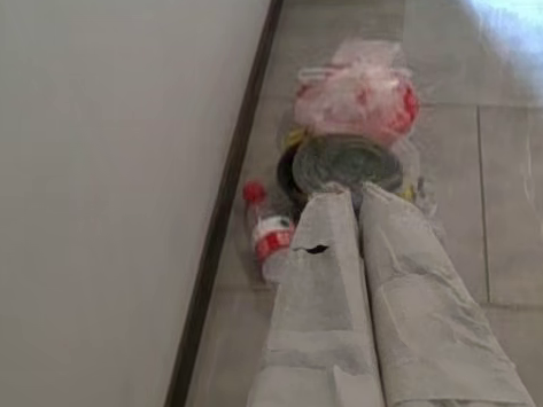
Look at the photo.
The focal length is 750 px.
Q1. Compute the depth of pixel [369, 147] in camera coordinates. [inches]
A1. Around 41.8 inches.

Q2. Compute the depth of pixel [169, 360] in camera coordinates. [inches]
A2. Around 33.1 inches.

Q3. Compute the depth of pixel [99, 75] in camera coordinates. [inches]
A3. Around 23.8 inches.

Q4. Compute the depth of pixel [526, 73] in camera coordinates. [inches]
A4. Around 50.7 inches.

Q5. Compute the depth of pixel [264, 310] in camera coordinates. [inches]
A5. Around 38.0 inches.

Q6. Compute the depth of pixel [224, 300] in camera coordinates. [inches]
A6. Around 38.5 inches.

